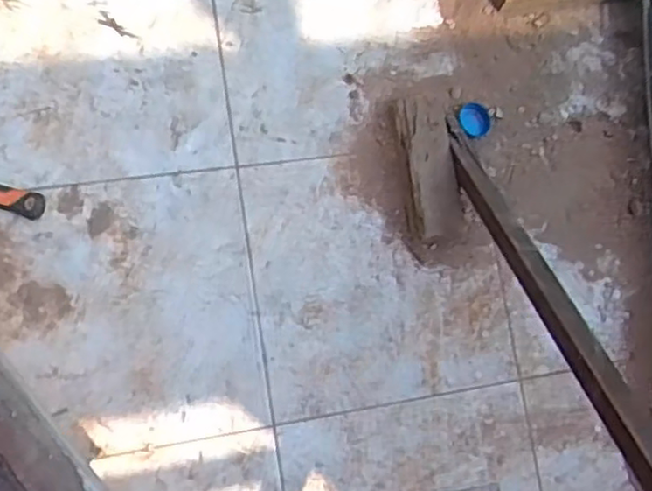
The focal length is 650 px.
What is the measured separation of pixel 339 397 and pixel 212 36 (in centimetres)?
59.2

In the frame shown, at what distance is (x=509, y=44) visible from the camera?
3.432 ft

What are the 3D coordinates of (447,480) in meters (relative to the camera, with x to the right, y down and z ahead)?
(0.186, 0.360, 1.008)

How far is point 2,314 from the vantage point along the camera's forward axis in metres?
0.933

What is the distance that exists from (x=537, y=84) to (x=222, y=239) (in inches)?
22.06

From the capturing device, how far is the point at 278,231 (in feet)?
3.288

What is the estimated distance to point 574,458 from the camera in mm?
1037

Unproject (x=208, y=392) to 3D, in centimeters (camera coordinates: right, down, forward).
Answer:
(-17.5, 21.8, 96.9)

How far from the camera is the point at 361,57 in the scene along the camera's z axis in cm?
103.4

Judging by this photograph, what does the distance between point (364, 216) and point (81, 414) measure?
20.00 inches

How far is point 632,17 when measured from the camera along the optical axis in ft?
3.428

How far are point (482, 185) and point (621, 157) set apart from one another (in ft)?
0.950

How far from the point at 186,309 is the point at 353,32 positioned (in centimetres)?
50.7

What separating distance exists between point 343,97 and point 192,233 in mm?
317

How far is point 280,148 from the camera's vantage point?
3.306ft

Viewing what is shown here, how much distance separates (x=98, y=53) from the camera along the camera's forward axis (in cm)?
98.7

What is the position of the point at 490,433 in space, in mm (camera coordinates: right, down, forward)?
(255, 291, 1018)

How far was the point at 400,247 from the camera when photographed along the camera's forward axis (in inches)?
40.28
